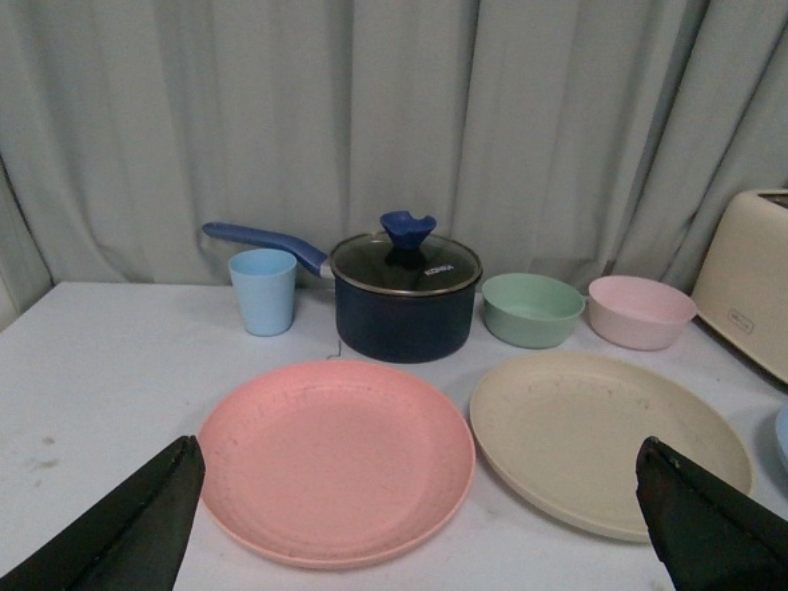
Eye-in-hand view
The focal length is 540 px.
1. A crop window starts centred on the image; to bring it closer to the cream plate at (601, 435), should it slide right or left?
right
2. Starting at the middle of the photo, does the path to the cream plate at (601, 435) head towards or away from the left border?
away from
